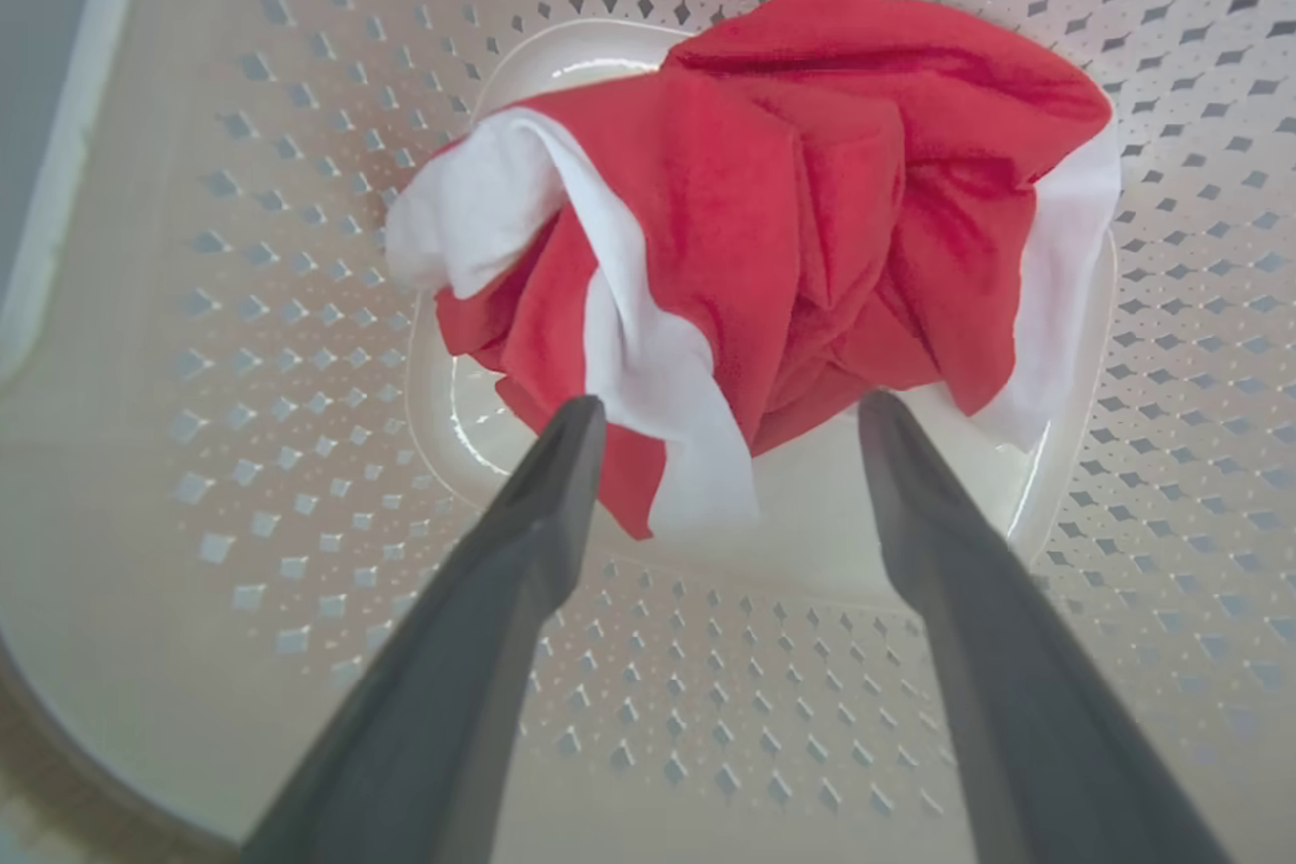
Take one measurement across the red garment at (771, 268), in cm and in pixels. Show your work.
Physical span ≈ 14.1 cm
Edges: (709, 29), (813, 427)
Span in the image = √((813 - 709)² + (427 - 29)²) = 411 px
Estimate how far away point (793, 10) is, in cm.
19.6
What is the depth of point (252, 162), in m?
0.149
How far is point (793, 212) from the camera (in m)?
0.165
